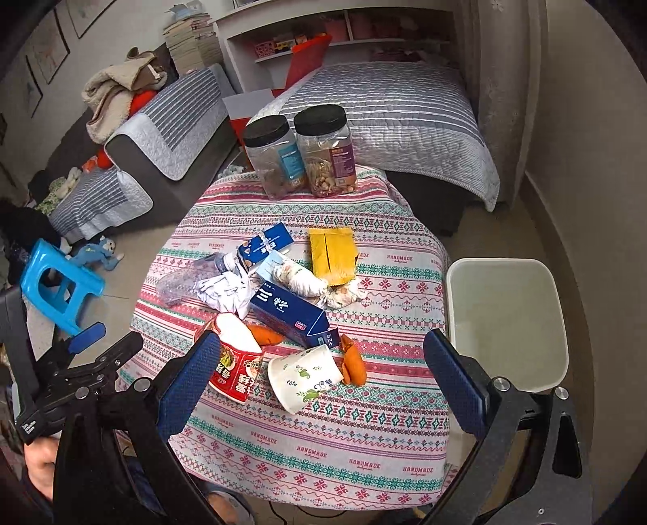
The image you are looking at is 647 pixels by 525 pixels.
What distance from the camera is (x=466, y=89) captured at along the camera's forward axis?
50.5 cm

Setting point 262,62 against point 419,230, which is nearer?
point 419,230

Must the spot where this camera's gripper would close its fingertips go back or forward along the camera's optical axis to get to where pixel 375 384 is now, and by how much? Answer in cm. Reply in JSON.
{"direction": "forward", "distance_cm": 16.7}

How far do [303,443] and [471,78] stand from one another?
0.877 meters

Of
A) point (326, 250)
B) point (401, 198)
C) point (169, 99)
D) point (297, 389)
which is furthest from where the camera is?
point (169, 99)

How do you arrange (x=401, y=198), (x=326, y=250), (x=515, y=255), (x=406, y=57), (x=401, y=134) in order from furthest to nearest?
(x=406, y=57)
(x=515, y=255)
(x=401, y=198)
(x=401, y=134)
(x=326, y=250)

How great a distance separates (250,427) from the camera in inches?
11.34

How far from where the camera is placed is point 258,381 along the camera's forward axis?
12.85 inches

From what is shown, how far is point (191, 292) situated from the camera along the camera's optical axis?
43.3 cm

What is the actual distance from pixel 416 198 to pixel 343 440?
539 mm

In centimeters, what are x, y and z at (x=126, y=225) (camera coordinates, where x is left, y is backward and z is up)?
(104.6, -100.5, 20.2)

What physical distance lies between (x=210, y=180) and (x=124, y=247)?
630 millimetres

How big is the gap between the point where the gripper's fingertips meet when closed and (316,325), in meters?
0.176

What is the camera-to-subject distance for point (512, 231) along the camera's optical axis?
0.645 meters

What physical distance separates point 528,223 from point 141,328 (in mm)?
1160

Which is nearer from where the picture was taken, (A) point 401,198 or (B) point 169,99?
(A) point 401,198

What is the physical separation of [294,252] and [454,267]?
27.1cm

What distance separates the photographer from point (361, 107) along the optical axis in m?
0.457

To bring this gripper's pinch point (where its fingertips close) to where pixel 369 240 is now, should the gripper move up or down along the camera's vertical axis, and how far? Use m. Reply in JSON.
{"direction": "up", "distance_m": 0.076}

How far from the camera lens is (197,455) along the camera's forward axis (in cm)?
26.9

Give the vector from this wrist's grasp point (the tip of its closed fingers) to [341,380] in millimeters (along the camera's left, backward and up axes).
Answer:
(-23, -179, -120)

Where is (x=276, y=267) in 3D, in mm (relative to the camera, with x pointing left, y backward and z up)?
(71, -372, -5)

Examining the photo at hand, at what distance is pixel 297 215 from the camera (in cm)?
47.3

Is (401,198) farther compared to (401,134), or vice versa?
(401,198)

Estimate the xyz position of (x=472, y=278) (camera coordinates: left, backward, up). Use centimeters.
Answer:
(-25.9, -37.8, -2.6)

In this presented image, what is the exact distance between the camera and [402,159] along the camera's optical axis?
0.473 m

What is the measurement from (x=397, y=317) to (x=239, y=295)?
0.230 metres
